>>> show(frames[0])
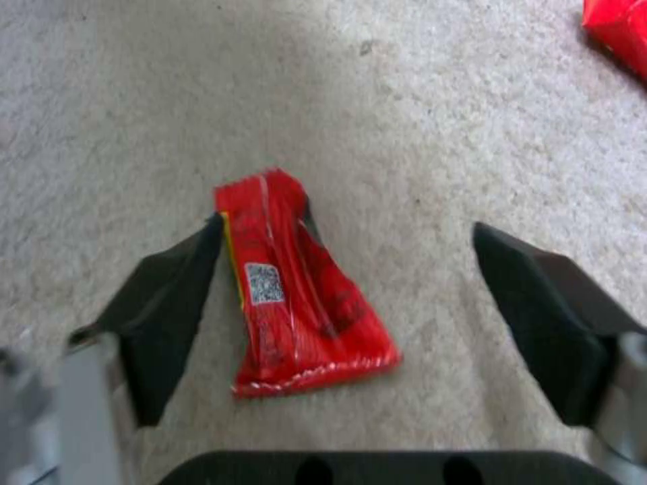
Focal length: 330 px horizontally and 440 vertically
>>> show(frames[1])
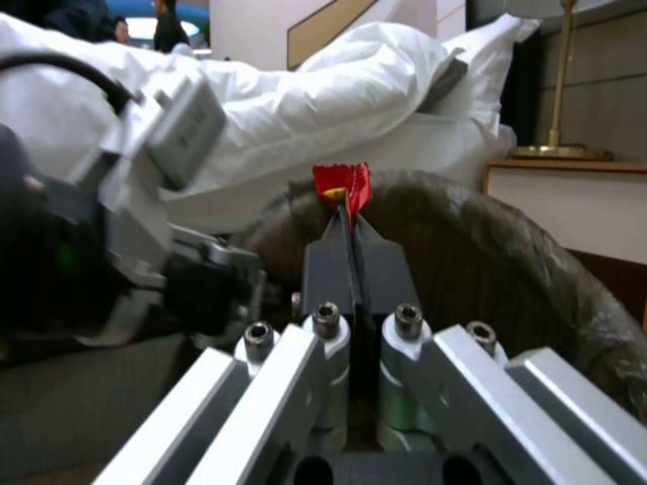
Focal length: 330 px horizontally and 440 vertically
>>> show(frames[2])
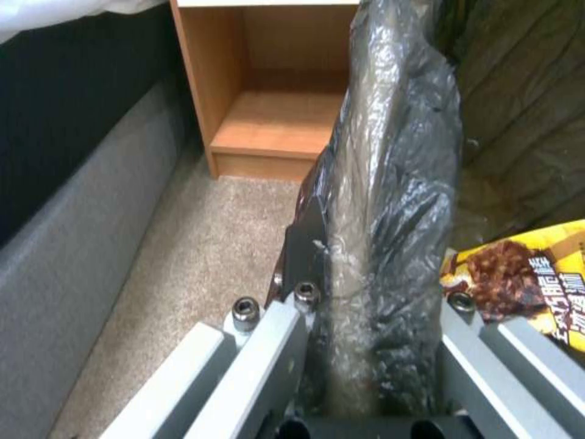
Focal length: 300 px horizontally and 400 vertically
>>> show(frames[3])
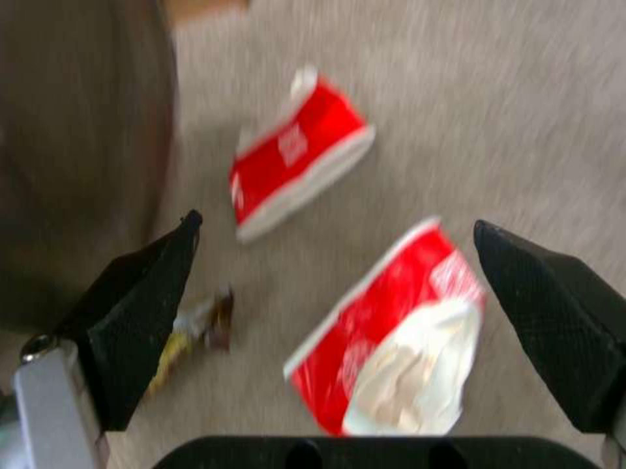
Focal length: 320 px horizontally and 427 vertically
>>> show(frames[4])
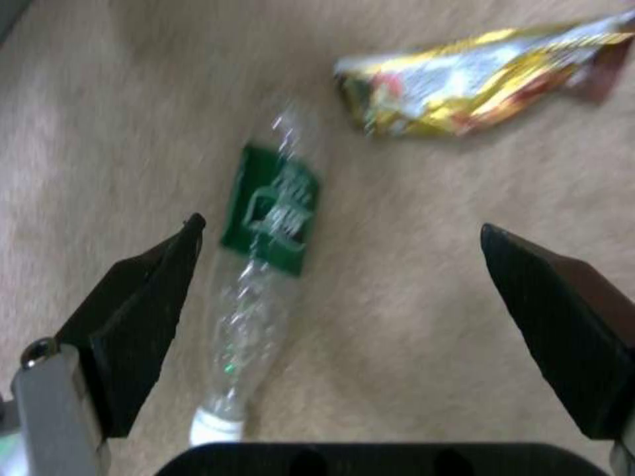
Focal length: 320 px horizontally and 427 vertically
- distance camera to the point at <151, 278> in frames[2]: 47.9cm.
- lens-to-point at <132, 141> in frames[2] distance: 47.6cm.
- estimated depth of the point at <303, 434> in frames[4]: 22.6cm.
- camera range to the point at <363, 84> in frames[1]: 69.3cm.
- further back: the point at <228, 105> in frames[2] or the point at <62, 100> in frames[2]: The point at <228, 105> in frames[2].
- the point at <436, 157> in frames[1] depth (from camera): 87.1cm.
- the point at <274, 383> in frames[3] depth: 27.3cm.
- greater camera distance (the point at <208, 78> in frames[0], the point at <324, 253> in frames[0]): The point at <208, 78> in frames[0].
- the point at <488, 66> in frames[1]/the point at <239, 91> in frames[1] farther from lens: The point at <488, 66> in frames[1].
